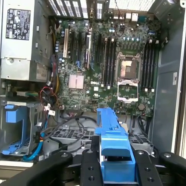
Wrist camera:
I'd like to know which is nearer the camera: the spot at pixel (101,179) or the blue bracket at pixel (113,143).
spot at pixel (101,179)
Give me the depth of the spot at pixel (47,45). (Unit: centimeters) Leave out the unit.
43.1
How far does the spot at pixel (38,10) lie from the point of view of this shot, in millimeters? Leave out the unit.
360
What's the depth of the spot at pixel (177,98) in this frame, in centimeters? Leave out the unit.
34.3
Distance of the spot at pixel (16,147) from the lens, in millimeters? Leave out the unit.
384
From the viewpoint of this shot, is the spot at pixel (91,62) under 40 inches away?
Yes
